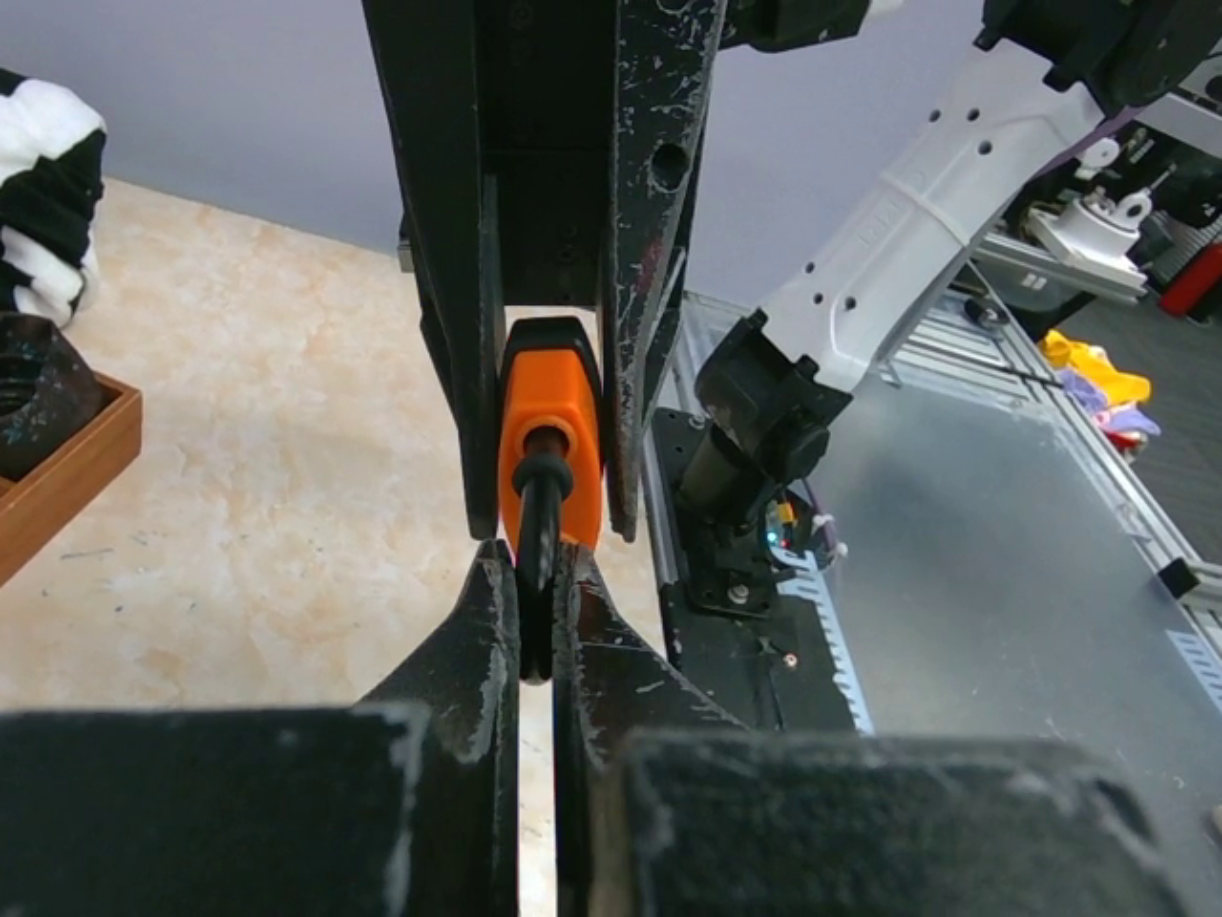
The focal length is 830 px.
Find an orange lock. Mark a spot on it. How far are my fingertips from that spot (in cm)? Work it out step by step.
Where the fingertips would meet: at (540, 566), depth ≈ 14.9 cm
Orange lock: at (552, 402), depth ≈ 15.5 cm
Ahead = object depth - fingertip depth = 15.5 - 14.9 = 0.6 cm
Right of the fingertips ≈ 0.2 cm
Down from the fingertips ≈ -3.0 cm
Total distance = sqrt(ahead^2 + right^2 + down^2) = sqrt(0.6^2 + 0.2^2 + (-3.0)^2) = 3.1 cm
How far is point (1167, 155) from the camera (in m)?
1.208
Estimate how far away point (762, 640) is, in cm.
53.1
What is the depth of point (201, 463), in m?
0.494
